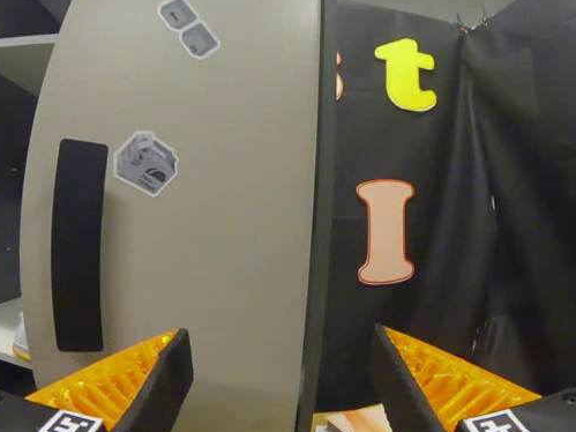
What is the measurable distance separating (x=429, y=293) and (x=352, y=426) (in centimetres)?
50.3

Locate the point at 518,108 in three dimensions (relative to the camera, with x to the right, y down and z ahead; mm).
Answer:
(614, -305, 796)

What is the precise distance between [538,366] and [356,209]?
0.704 metres

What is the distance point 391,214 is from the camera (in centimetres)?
96.9

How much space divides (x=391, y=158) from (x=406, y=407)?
94.9 centimetres

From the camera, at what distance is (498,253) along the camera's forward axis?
2.971ft

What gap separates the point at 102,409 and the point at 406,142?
1.031 metres

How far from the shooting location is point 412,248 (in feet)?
3.183

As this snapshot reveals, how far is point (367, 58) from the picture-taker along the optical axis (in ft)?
3.268

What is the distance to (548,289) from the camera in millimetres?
714

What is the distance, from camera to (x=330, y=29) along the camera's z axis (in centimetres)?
33.9

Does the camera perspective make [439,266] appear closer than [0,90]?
No

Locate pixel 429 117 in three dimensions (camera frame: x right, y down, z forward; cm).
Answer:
(42.6, -32.5, 100.3)

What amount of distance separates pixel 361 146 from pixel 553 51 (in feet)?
1.982

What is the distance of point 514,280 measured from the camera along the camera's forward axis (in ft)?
2.752

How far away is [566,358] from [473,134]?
0.760 meters

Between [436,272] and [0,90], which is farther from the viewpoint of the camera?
[436,272]

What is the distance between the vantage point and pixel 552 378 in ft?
2.142

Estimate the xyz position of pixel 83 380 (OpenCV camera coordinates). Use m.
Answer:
(-0.064, 0.062, 0.094)

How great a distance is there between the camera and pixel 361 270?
3.131 ft
